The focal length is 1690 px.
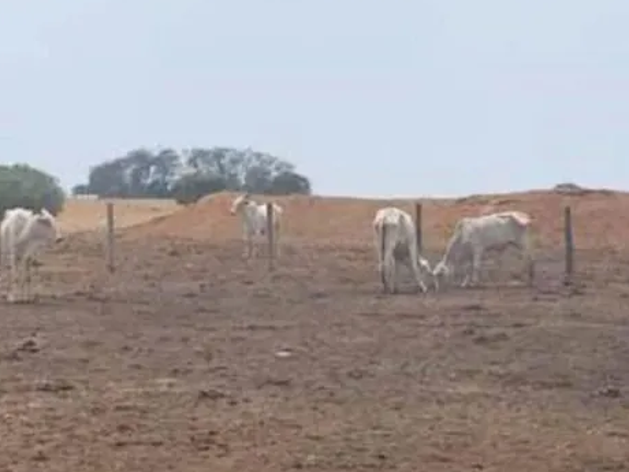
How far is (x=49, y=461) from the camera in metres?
11.3

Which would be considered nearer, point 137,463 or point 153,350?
point 137,463

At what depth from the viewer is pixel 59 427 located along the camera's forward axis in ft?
41.5

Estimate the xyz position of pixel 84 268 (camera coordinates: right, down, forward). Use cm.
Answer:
(-451, 64, 3339)

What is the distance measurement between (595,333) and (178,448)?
356 inches

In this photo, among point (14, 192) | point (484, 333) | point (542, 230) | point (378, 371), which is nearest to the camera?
point (378, 371)

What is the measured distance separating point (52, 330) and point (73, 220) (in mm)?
44997

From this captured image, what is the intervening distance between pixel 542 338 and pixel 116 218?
44842 millimetres

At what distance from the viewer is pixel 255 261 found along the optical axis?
35.8 metres

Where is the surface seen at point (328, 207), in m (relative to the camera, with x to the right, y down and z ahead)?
(0.45, -0.90, 53.23)

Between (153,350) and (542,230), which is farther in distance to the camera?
(542,230)

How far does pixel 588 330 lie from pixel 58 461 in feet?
33.1

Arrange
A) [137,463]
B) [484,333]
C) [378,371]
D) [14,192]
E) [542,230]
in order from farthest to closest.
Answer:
[14,192]
[542,230]
[484,333]
[378,371]
[137,463]

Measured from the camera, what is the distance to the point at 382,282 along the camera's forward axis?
2854 centimetres

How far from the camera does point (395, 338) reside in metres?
19.2

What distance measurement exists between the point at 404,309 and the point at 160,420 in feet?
34.5

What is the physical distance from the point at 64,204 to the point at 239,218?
1124 inches

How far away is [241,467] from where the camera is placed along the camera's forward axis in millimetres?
11126

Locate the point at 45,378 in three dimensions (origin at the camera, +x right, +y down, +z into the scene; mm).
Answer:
(-2448, 1297, 15563)

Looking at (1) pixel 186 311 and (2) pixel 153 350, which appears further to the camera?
(1) pixel 186 311

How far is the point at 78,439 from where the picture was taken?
39.8ft

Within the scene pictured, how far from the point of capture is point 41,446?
1185 centimetres

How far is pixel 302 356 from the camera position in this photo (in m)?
17.4
